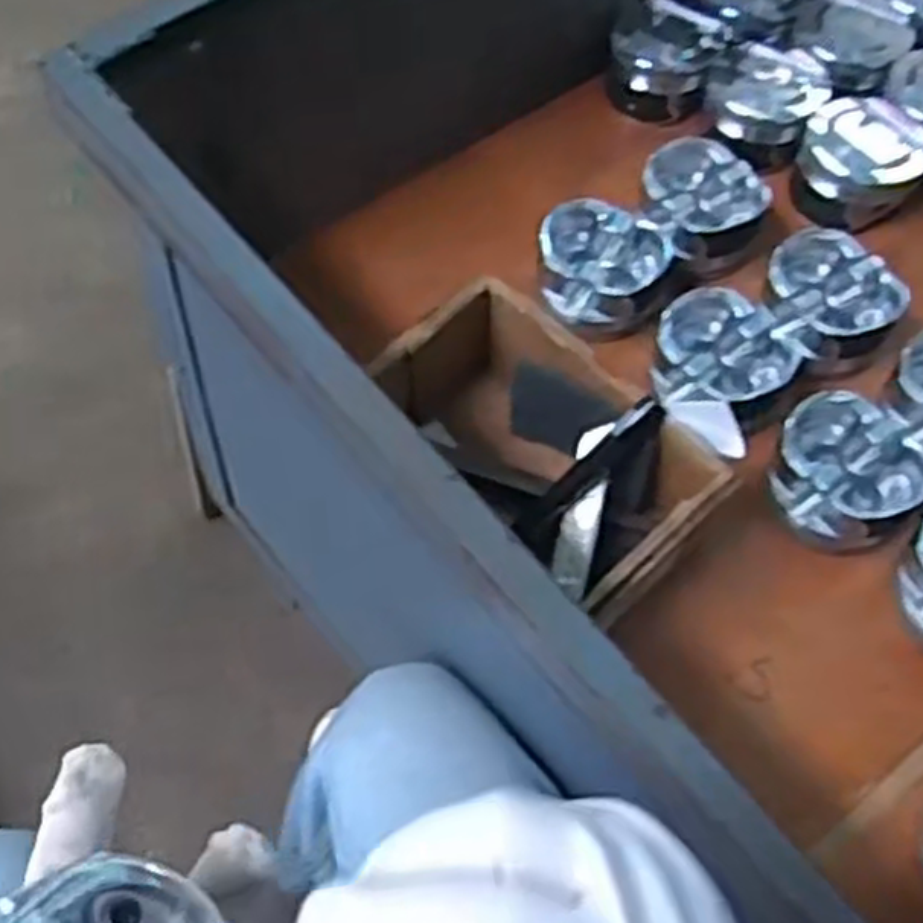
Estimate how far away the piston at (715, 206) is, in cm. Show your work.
Edge pixels: (660, 146), (744, 256)
Physical span ≈ 9.8 cm
Apparent span = √((744 − 660)² + (256 − 146)²) = 138 px
Focal length ≈ 1100 px
Distance from the camera = focal length × physical span / apparent span = 1100 × 9.8 / 138 = 78.1 cm
